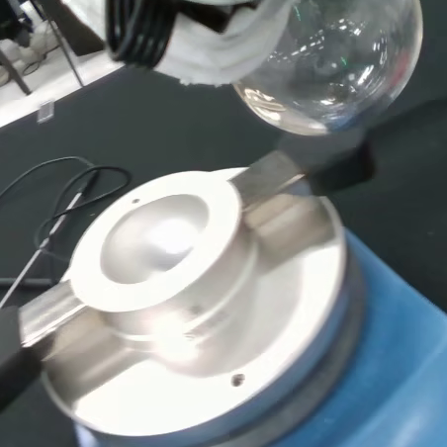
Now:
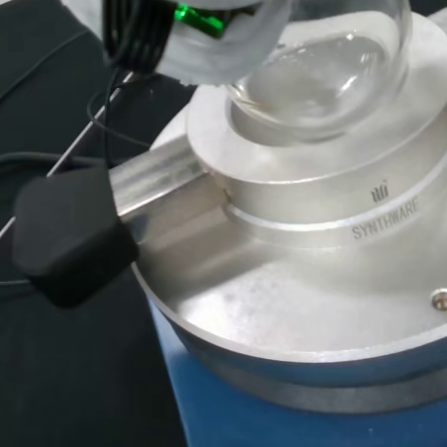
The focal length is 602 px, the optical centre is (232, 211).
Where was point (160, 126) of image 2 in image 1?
hidden
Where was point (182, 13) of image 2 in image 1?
moved
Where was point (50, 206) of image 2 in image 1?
out of view
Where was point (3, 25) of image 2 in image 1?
out of view
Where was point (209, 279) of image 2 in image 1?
[94, 381]
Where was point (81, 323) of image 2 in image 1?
[33, 425]
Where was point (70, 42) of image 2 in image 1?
[25, 175]
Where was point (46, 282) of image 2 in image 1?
out of view
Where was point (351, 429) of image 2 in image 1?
out of view
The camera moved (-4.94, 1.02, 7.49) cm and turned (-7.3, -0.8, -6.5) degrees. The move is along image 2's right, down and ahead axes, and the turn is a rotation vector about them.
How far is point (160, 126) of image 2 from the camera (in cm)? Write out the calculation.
Same point in image 1: hidden, so can't triangulate
Depth by eye ~ 39.6 cm
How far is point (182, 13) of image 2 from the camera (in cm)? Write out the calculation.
Same point in image 1: it moved, so can't triangulate
Depth by eye ~ 11.2 cm
